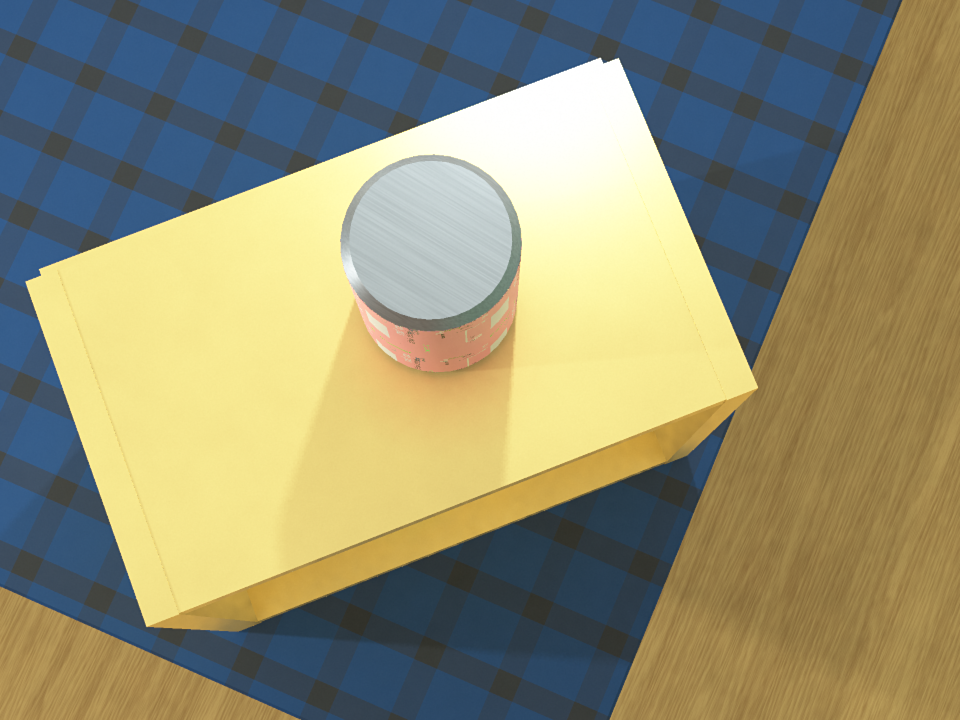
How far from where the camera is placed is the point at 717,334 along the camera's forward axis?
2.533 ft

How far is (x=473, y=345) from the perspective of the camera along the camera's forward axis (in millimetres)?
719

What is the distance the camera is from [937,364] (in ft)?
6.243

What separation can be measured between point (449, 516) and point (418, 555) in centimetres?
3.1

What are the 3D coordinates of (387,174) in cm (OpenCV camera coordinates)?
(-3.8, -7.6, 67.2)

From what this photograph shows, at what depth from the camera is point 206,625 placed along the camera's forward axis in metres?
0.878

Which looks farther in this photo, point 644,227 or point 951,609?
point 951,609

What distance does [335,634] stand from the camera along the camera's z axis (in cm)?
102.4

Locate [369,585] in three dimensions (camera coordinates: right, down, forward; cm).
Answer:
(-6.9, 14.0, 102.9)

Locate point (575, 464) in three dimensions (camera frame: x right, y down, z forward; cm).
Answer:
(5.9, 6.5, 102.5)

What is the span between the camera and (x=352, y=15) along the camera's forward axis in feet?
3.584

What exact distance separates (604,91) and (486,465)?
7.43 inches

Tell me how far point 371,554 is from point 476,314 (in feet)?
1.256

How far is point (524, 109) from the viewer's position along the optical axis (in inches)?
31.16

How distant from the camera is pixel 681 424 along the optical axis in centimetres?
91.8

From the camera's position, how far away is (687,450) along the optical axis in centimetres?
99.7

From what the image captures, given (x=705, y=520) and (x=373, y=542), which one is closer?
(x=373, y=542)

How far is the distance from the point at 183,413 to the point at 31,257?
0.347 m

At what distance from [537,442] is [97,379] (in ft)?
0.680

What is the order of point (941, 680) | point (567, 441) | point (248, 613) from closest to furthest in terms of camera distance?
point (567, 441) < point (248, 613) < point (941, 680)

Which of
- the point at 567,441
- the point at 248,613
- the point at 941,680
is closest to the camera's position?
the point at 567,441

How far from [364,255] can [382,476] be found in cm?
13.5
